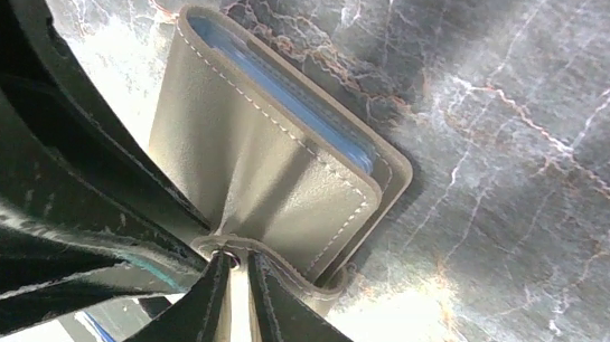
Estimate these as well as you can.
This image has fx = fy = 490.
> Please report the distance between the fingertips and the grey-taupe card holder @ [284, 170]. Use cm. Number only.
3.5
